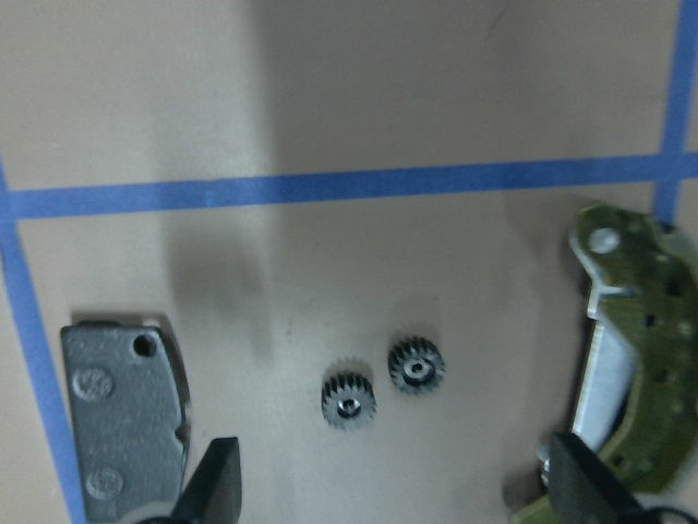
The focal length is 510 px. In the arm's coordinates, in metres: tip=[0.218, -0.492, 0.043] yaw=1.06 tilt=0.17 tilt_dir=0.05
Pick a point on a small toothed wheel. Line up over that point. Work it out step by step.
Small toothed wheel: at (416, 362)
Where the gripper would land: (371, 373)
Offset right in the picture: about 0.017 m
Offset up in the picture: about 0.007 m
Picture right, in the arm's axes = (cos(yaw), sin(yaw)) = (cos(1.06), sin(1.06)) = (0.489, 0.872)
Picture up, in the arm's axes = (-sin(yaw), cos(yaw)) = (-0.872, 0.489)
Move = offset right * picture right + offset up * picture up = 0.017 * (0.489, 0.872) + 0.007 * (-0.872, 0.489) = (0.002, 0.018) m
New position = tip + move = (0.218, -0.492) + (0.002, 0.018) = (0.220, -0.474) m
Distance to move = sqrt(0.002^2 + 0.018^2) = 0.018 m
Lined up before moving (within 0.02 m)? 0.018 < 0.02, so yes
